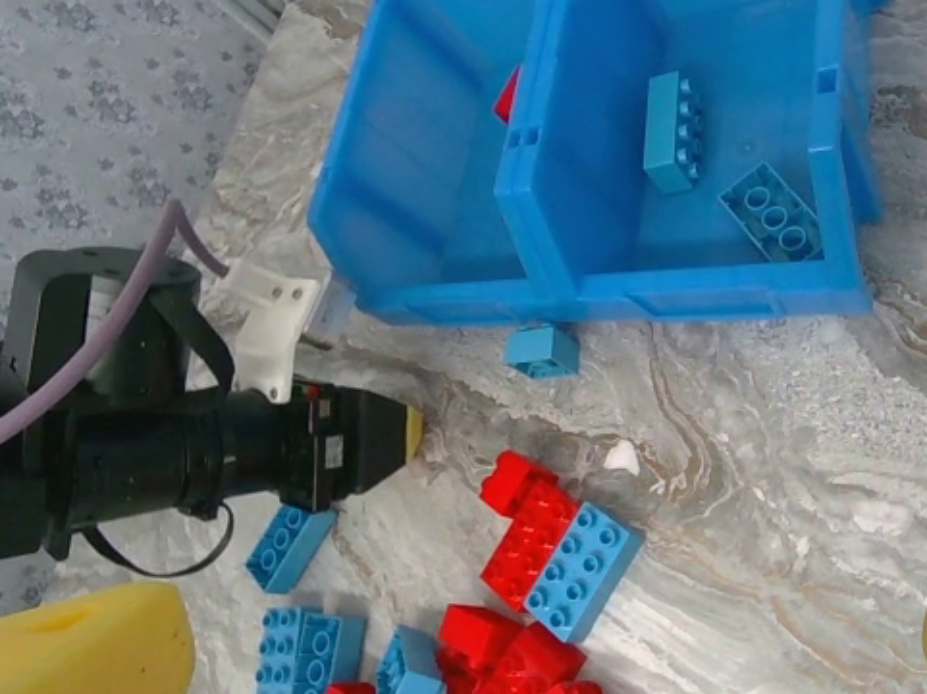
Which direction along each gripper axis, and how far, to get the fingertips on the light blue brick at (x=407, y=675) in centimetres?
Travel 7.0 cm left, 24.2 cm down and 19.1 cm forward.

What is the lateral distance, with direction, from the gripper tips to the light blue lego at (x=596, y=550) in centimetres?
My estimate is 2.3 cm right.

Range to the light blue lego at (x=596, y=550) in centimetres?
That's 38.1 cm.

